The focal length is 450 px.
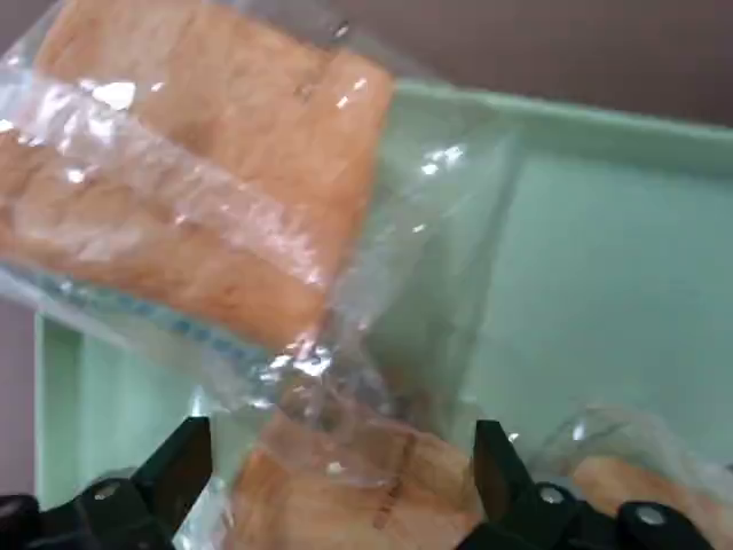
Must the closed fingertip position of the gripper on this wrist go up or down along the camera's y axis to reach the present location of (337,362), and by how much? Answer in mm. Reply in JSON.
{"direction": "up", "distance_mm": 24}

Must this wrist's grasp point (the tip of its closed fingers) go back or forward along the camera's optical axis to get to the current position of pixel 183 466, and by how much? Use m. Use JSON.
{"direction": "back", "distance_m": 0.035}

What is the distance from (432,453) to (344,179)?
9.2 centimetres

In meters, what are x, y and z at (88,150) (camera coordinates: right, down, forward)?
(-0.075, -0.035, 0.118)

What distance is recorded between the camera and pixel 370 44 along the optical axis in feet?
0.460

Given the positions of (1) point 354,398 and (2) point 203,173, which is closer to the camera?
(2) point 203,173

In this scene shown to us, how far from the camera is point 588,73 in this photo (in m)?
0.133

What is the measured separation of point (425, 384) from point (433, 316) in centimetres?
2.5

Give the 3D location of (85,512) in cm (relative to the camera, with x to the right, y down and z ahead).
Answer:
(-5.8, 4.7, 9.0)

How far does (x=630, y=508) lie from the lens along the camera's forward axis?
91 millimetres

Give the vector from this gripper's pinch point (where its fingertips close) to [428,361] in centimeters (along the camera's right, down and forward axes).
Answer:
(3.0, -2.2, 0.1)

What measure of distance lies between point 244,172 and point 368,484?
0.103 meters

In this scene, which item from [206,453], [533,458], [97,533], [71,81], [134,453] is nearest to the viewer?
[97,533]

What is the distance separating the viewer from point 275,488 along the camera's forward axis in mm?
144

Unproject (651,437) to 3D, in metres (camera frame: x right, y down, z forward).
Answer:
(0.096, 0.053, 0.149)

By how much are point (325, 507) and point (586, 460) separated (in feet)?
0.289

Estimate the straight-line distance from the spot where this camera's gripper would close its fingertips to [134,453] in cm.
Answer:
9.4

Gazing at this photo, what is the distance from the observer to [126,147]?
0.119 meters

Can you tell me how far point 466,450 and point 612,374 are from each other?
5.7cm

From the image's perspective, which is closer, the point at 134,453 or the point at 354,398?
the point at 354,398

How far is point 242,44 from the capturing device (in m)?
0.121

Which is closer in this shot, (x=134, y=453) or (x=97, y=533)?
(x=97, y=533)

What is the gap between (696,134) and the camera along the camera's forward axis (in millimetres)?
126

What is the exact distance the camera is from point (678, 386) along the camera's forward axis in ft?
0.482

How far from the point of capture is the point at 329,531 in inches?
5.52

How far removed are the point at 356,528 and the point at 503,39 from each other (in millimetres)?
159

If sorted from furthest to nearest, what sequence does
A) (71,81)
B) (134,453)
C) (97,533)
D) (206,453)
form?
(134,453) > (206,453) > (71,81) > (97,533)
